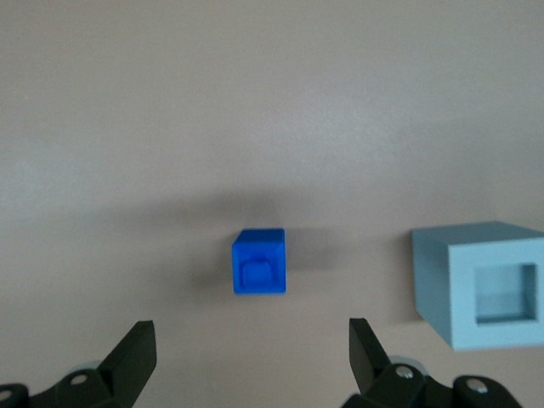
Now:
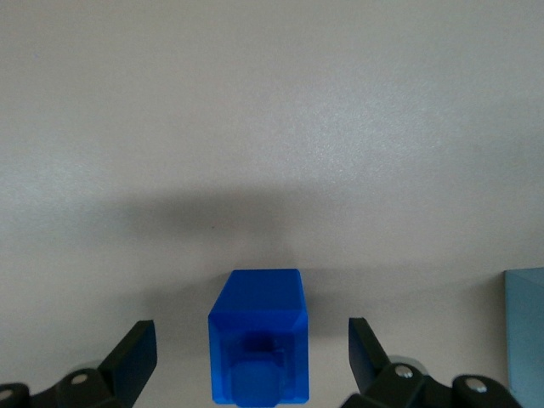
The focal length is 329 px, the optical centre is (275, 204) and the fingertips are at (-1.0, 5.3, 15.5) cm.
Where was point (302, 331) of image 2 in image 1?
[281, 253]
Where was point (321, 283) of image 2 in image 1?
[297, 237]
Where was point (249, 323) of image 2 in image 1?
[252, 248]
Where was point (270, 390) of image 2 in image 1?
[262, 279]
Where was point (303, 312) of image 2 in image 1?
[282, 244]
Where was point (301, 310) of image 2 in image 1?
[281, 243]
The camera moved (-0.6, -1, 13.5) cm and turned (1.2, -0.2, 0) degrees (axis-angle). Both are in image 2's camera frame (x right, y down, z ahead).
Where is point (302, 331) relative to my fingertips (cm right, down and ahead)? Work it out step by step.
Match in image 1: (281, 253)
Lens distortion: small
Without the rotation = (281, 253) rotated by (-1.2, 0.2, 0) degrees = (282, 260)
Shift in y = 260 − 331 = -71 px
Pixels from centre = 260 − 204 = 56 px
Depth = (focal length × move down − pixels from centre × move ahead) / shift = (329 × (-1) − 56 × 13.5) / (-71) = (-329 − 756) / (-71) = -1085 / (-71) = 15.3 cm
Right of the camera = (x − centre x) × depth / focal length = (302 − 275) × 15.3 / 329 = 1.3 cm
Down from the camera = (y − centre y) × depth / focal length = (331 − 204) × 15.3 / 329 = 5.9 cm
From the fingertips = (right, down, depth) − fingertips = (1.3, 5.9, 15.3) − (-1.0, 5.3, 15.5) = (2.3, 0.6, -0.2) cm
Is that point where the fingertips would close? maybe
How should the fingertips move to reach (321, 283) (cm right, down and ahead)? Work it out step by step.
Match in image 1: (297, 237)
Lens distortion: small
Without the rotation = (297, 237) rotated by (-1.2, 0.2, 0) degrees = (298, 244)
Shift in y = 244 − 283 = -39 px
Pixels from centre = 244 − 204 = 40 px
Depth = (focal length × move down − pixels from centre × move ahead) / shift = (329 × (-1) − 40 × 13.5) / (-39) = (-329 − 540) / (-39) = -869 / (-39) = 22.3 cm
Right of the camera = (x − centre x) × depth / focal length = (321 − 275) × 22.3 / 329 = 3.1 cm
Down from the camera = (y − centre y) × depth / focal length = (283 − 204) × 22.3 / 329 = 5.4 cm
From the fingertips = (right, down, depth) − fingertips = (3.1, 5.4, 22.3) − (-1.0, 5.3, 15.5) = (4.1, 0.1, 6.8) cm
Is that point where the fingertips would close? no
